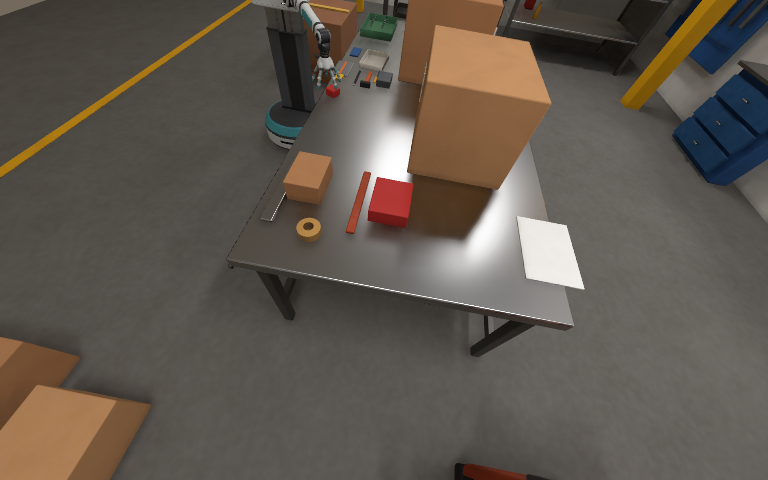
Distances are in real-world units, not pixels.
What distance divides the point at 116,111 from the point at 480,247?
3819mm

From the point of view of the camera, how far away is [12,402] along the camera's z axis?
1.293 m

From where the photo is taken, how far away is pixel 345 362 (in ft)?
5.562

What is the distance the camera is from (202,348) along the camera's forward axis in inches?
65.39

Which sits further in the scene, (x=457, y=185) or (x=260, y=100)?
(x=260, y=100)

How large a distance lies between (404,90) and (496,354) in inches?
75.94

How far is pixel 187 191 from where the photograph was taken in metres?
2.329

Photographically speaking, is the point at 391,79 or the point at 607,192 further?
the point at 607,192

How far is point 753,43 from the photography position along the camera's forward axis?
325.7 centimetres

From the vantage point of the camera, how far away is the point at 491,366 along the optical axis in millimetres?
1767

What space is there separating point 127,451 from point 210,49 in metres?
4.515

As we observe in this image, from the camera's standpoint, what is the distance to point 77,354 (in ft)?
5.183

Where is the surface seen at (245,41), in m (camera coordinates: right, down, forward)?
(-2.019, -2.894, 3.996)

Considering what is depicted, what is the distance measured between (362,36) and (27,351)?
117.80 inches

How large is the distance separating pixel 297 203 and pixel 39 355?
4.958 feet

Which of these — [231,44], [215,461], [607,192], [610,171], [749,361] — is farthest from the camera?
[231,44]

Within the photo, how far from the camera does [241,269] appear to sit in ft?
6.483

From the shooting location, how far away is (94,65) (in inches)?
128.46

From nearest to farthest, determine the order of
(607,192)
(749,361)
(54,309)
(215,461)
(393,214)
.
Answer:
(393,214)
(215,461)
(54,309)
(749,361)
(607,192)

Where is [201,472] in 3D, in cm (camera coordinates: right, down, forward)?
(-89.9, 114.5, 135.0)

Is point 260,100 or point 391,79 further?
point 260,100

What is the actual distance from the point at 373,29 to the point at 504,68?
1.886 meters

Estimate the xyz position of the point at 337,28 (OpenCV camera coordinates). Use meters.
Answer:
(-0.523, -2.381, 3.086)
